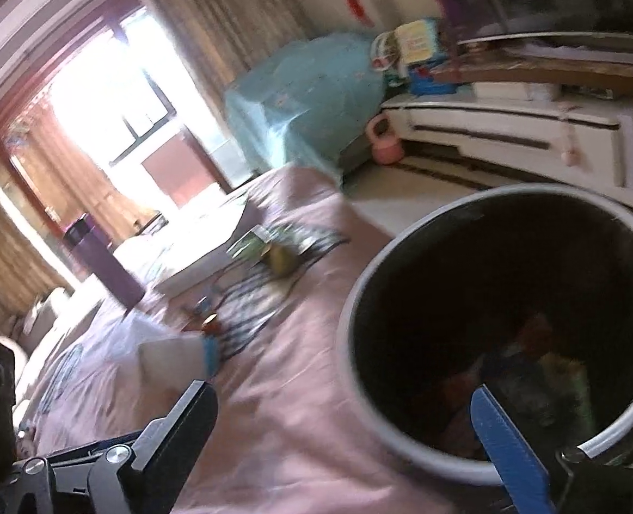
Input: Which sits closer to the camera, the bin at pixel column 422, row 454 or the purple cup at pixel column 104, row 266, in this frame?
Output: bin
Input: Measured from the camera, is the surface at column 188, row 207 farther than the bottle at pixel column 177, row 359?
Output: yep
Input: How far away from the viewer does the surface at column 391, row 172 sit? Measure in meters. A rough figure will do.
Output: 1.63
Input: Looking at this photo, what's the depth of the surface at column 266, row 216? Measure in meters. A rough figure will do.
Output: 0.50
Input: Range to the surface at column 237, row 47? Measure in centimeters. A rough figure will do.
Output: 211
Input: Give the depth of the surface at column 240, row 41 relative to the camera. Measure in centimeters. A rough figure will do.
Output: 210
